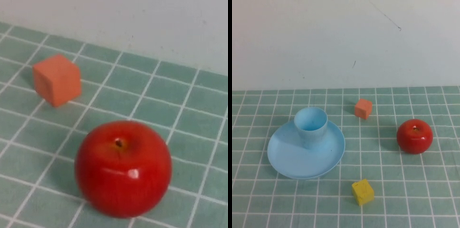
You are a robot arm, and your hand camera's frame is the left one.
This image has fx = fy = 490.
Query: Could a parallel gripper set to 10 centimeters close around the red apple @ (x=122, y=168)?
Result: yes
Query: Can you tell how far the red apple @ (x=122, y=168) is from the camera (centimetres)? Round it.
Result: The depth of the red apple @ (x=122, y=168) is 38 centimeters.
